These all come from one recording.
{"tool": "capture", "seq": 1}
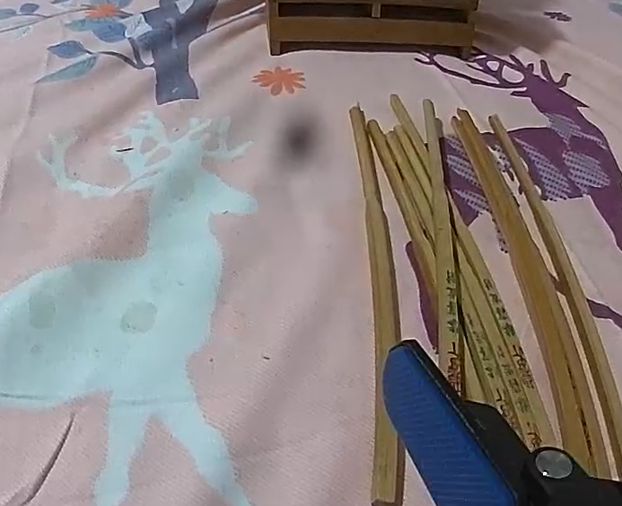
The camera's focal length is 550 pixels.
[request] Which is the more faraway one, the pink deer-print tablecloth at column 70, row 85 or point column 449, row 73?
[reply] point column 449, row 73
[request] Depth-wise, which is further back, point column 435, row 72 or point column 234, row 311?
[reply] point column 435, row 72
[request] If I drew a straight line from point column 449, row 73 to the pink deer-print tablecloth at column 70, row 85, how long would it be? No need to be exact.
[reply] roughly 24 cm
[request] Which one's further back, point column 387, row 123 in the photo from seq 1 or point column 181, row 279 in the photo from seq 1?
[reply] point column 387, row 123 in the photo from seq 1
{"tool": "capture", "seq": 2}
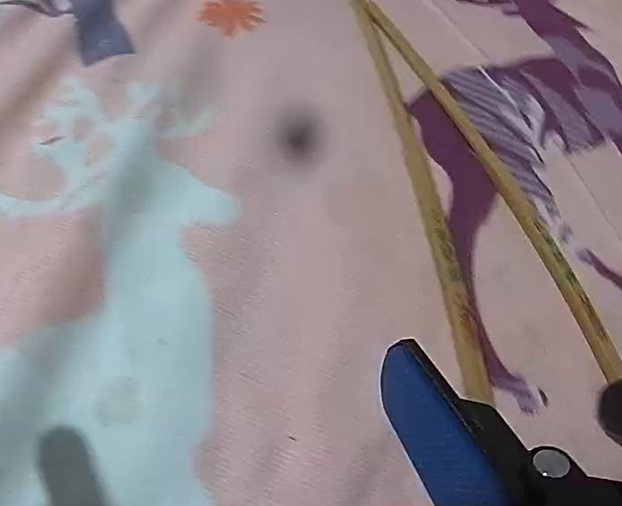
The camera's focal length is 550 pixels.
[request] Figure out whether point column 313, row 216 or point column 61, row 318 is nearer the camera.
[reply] point column 61, row 318
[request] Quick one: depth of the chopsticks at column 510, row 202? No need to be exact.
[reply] roughly 20 cm
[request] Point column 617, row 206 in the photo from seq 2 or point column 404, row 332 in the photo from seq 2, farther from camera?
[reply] point column 617, row 206 in the photo from seq 2
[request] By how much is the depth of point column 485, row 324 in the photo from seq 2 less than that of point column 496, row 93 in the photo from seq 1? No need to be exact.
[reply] 15 cm
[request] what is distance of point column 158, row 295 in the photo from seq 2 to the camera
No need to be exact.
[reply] roughly 16 cm
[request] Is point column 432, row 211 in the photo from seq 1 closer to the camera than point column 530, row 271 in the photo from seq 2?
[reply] no
